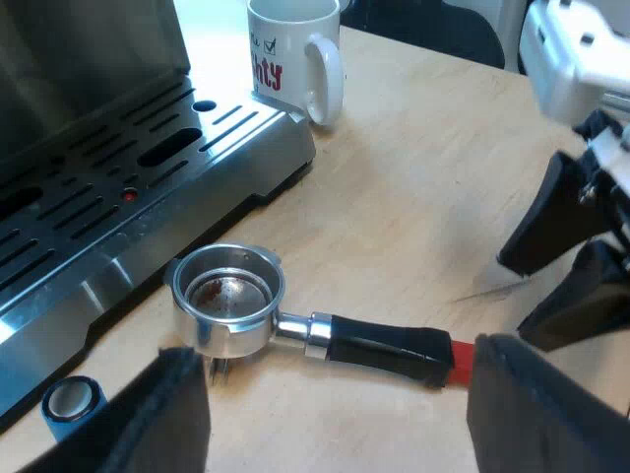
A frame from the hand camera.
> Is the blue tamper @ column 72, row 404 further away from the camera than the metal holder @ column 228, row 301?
Nope
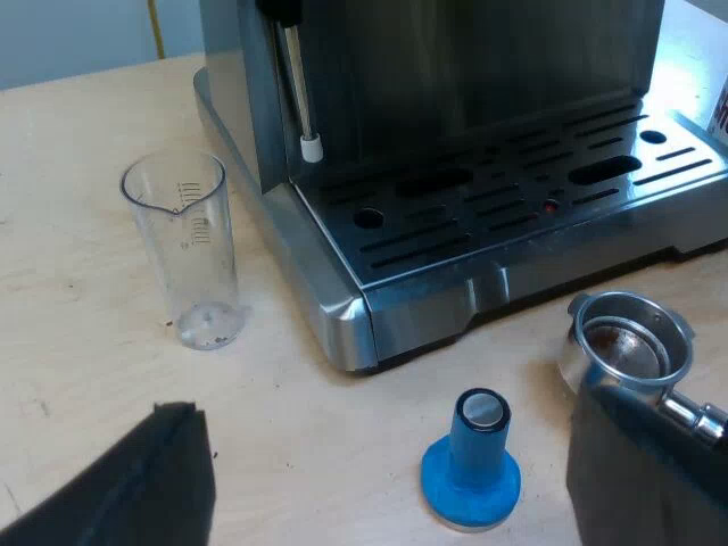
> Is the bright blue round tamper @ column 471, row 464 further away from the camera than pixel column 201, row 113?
Nope
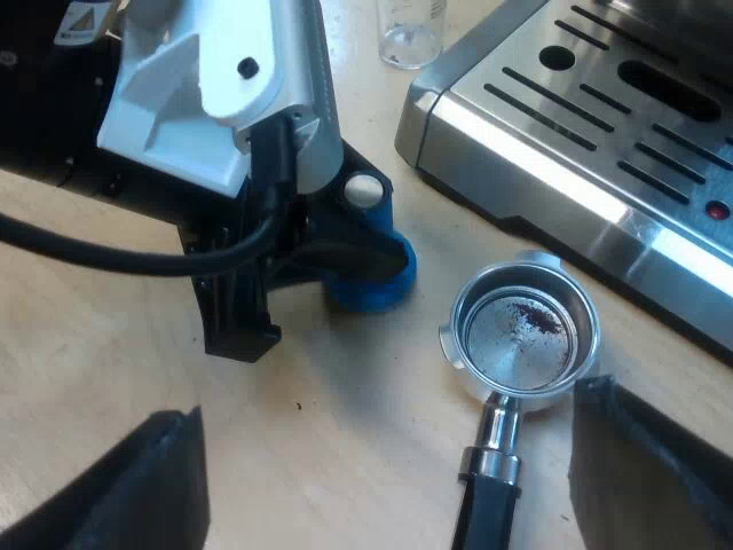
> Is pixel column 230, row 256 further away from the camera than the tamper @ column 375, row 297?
Nope
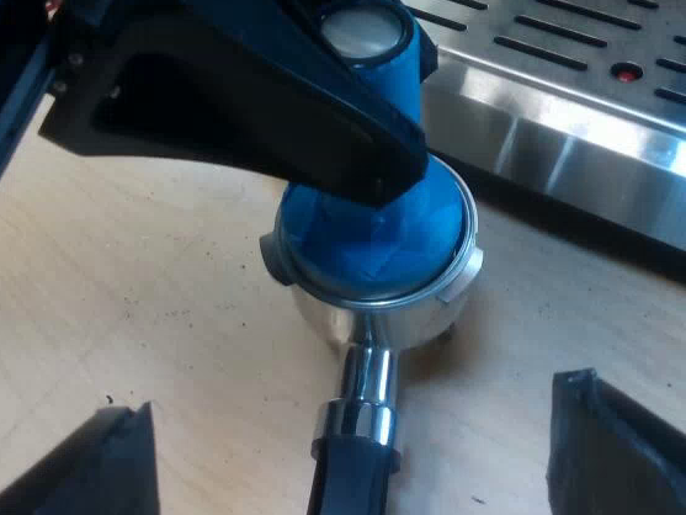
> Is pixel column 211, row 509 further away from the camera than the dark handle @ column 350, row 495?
Yep
